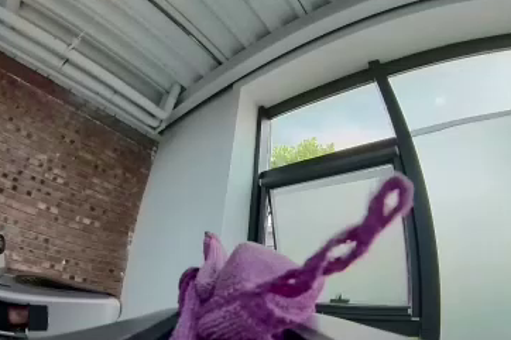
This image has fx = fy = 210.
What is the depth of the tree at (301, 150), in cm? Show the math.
Physical size ≈ 40.6 cm
Endpoints: (271, 158), (324, 144)
Size in pixels = sqrt((324 - 271)^2 + (158 - 144)^2) = 55 px
Depth = focal length * physical size / size in pixels = 210 * 40.6 / 55 = 155.0 cm
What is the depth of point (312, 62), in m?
1.275
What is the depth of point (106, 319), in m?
0.148
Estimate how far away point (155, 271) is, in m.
1.407
